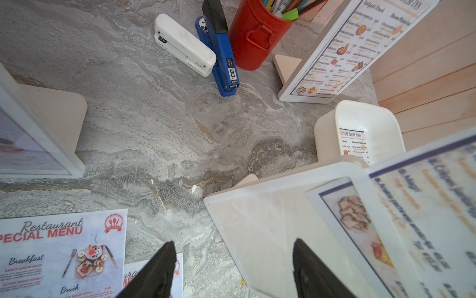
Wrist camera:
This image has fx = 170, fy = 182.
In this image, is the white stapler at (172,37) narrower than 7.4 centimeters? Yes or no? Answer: Yes.
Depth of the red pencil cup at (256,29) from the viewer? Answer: 25.9 centimeters.
